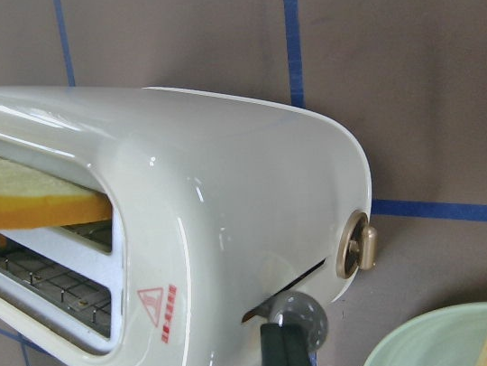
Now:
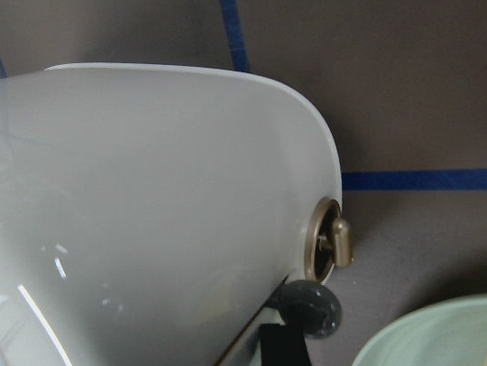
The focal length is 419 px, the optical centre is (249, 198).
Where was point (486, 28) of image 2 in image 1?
out of view
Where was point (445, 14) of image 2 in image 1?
[466, 87]
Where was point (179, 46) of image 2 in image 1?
[245, 85]
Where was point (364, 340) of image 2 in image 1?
[375, 343]
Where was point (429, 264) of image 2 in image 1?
[437, 279]
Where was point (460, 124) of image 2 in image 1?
[471, 169]
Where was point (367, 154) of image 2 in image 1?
[395, 186]
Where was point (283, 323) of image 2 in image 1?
moved
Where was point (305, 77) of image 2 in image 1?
[351, 121]
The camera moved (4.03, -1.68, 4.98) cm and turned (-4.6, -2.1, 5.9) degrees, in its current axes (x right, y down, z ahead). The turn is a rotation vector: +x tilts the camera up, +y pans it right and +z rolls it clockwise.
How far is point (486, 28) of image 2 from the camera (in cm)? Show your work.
Match in image 1: out of view, so can't triangulate
Depth ~ 16.4 cm
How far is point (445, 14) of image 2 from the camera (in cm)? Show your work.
Match in image 1: (466, 87)
Lens distortion: small
Without the rotation = (466, 87) rotated by (4.6, 2.1, -5.9) degrees = (477, 24)
Shift in x = 477 - 445 = 32 px
Pixels from centre = 477 - 249 = 228 px
Depth = (focal length * move right - pixels from centre * move ahead) / shift = (419 * 4.03 - 228 * 4.98) / 32 = (1688.57 - 1135.44) / 32 = 553.13 / 32 = 17.3 cm
